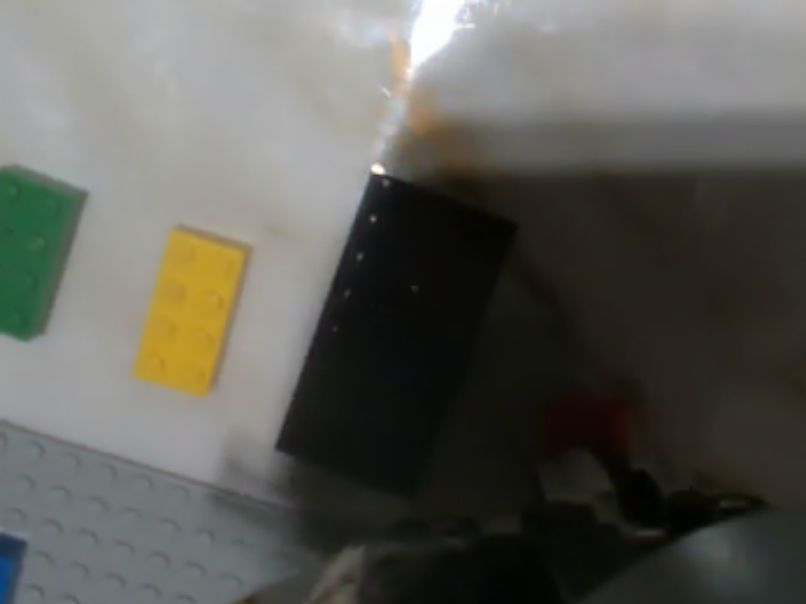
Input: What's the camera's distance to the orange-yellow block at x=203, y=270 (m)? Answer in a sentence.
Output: The orange-yellow block at x=203, y=270 has a depth from the camera of 0.211 m.
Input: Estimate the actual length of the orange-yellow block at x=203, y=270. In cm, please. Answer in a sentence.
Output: Measured along its longest side, the orange-yellow block at x=203, y=270 is about 3.3 cm.
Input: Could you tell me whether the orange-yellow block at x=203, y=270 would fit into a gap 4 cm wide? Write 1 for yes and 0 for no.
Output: 1
